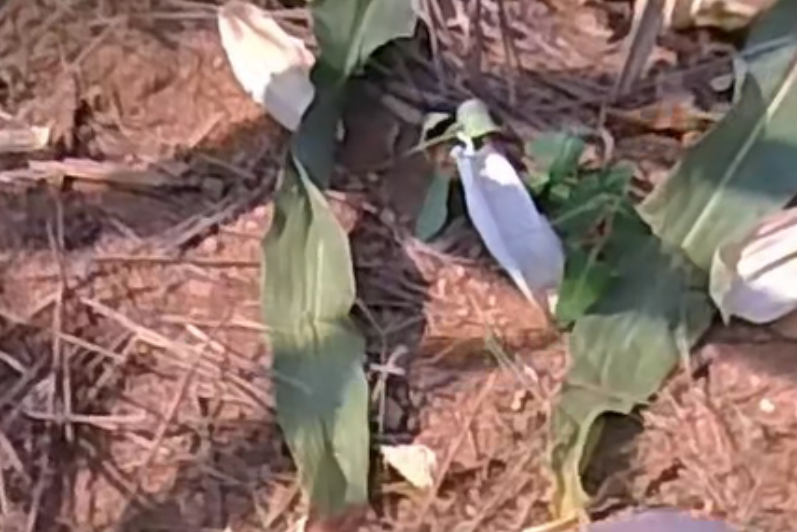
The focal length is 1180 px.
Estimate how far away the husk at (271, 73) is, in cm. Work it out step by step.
Edges: (217, 10), (310, 103)
Real span ≈ 11.7 cm
Span in the image = √((310 − 217)² + (103 − 10)²) = 132 px
Depth = focal length × real span / span in the image = 1180 × 11.7 / 132 = 104.6 cm
